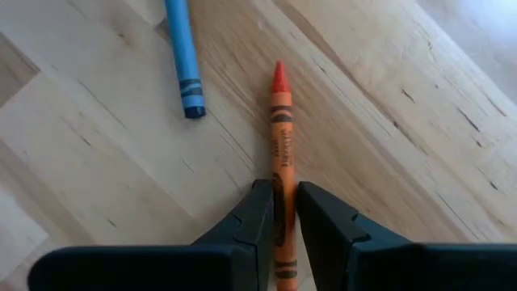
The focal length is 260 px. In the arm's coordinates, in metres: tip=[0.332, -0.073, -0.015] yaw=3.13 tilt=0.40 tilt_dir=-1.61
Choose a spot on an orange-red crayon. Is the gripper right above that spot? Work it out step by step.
Orange-red crayon: pixel (284, 182)
Spot straight below the gripper: (288, 190)
Offset right in the picture ≈ -0.002 m
Offset up in the picture ≈ 0.004 m
Picture right, in the arm's axes = (cos(yaw), sin(yaw)) = (cos(3.13), sin(3.13)) = (-1.000, 0.012)
Picture up, in the arm's axes = (-sin(yaw), cos(yaw)) = (-0.012, -1.000)
Move = offset right * picture right + offset up * picture up = -0.002 * (-1.000, 0.012) + 0.004 * (-0.012, -1.000) = (0.002, -0.004) m
Target = tip + move = (0.332, -0.073) + (0.002, -0.004) = (0.334, -0.077) m
Distance to move = sqrt(0.002^2 + (-0.004)^2) = 0.004 m
Lined up (within 0.02 m)? 0.004 < 0.02, so yes
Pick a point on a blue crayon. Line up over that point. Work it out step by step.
Blue crayon: pixel (186, 55)
Spot straight below the gripper: (288, 190)
Offset right in the picture ≈ -0.042 m
Offset up in the picture ≈ 0.054 m
Picture right, in the arm's axes = (cos(yaw), sin(yaw)) = (cos(3.13), sin(3.13)) = (-1.000, 0.012)
Picture up, in the arm's axes = (-sin(yaw), cos(yaw)) = (-0.012, -1.000)
Move = offset right * picture right + offset up * picture up = -0.042 * (-1.000, 0.012) + 0.054 * (-0.012, -1.000) = (0.041, -0.055) m
Target = tip + move = (0.332, -0.073) + (0.041, -0.055) = (0.373, -0.128) m
Distance to move = sqrt(0.041^2 + (-0.055)^2) = 0.069 m
Lined up before moving (within 0.02 m)? 0.069 >= 0.02, so no
